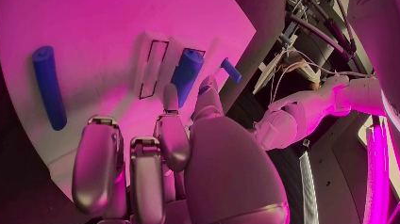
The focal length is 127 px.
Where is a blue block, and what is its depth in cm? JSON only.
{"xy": [186, 75], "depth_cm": 13.5}
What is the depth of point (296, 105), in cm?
30.0
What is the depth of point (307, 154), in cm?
226.1
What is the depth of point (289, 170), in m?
1.771
